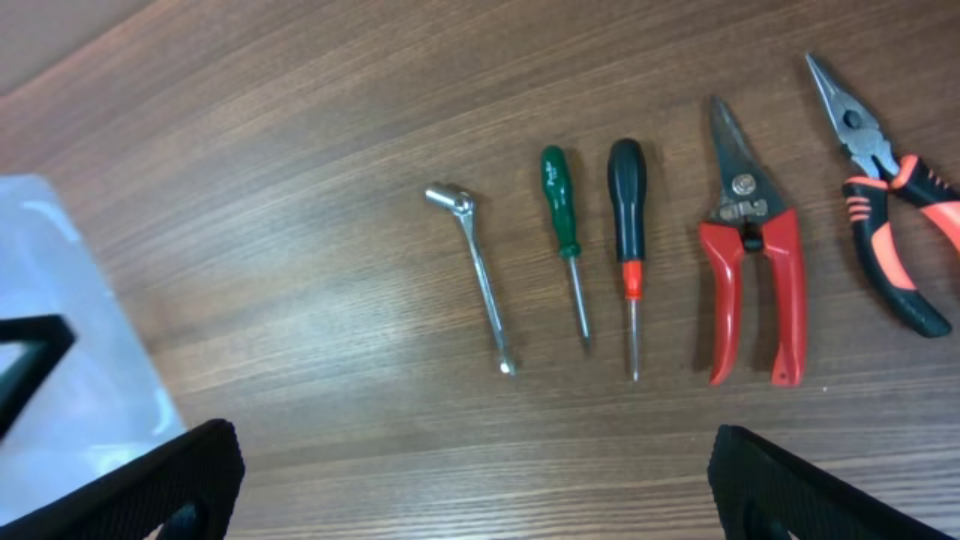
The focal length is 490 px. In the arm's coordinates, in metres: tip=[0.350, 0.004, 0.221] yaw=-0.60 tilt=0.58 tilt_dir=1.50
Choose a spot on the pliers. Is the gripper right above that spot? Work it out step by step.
Pliers: pixel (752, 225)
Spot straight below the gripper: (590, 345)
Gap right in the picture ≈ 0.093 m
Gap up in the picture ≈ 0.072 m
Picture right, in the arm's axes = (cos(yaw), sin(yaw)) = (cos(-0.60), sin(-0.60)) = (0.825, -0.565)
Picture up, in the arm's axes = (-sin(yaw), cos(yaw)) = (0.565, 0.825)
Move = gap right × picture right + gap up × picture up = 0.093 × (0.825, -0.565) + 0.072 × (0.565, 0.825) = (0.117, 0.007) m
New position = tip + move = (0.350, 0.004) + (0.117, 0.007) = (0.467, 0.011) m
Distance to move = √(0.117² + 0.007²) = 0.117 m
Lined up (within 0.02 m)? 0.117 ≥ 0.02, so no
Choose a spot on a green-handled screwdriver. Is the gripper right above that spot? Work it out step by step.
Green-handled screwdriver: pixel (558, 186)
Spot straight below the gripper: (590, 345)
Gap right in the picture ≈ -0.018 m
Gap up in the picture ≈ 0.102 m
Picture right, in the arm's axes = (cos(yaw), sin(yaw)) = (cos(-0.60), sin(-0.60)) = (0.825, -0.565)
Picture up, in the arm's axes = (-sin(yaw), cos(yaw)) = (0.565, 0.825)
Move = gap right × picture right + gap up × picture up = -0.018 × (0.825, -0.565) + 0.102 × (0.565, 0.825) = (0.043, 0.094) m
New position = tip + move = (0.350, 0.004) + (0.043, 0.094) = (0.393, 0.098) m
Distance to move = √(0.043² + 0.094²) = 0.103 m
Lined up (within 0.02 m)? 0.103 ≥ 0.02, so no
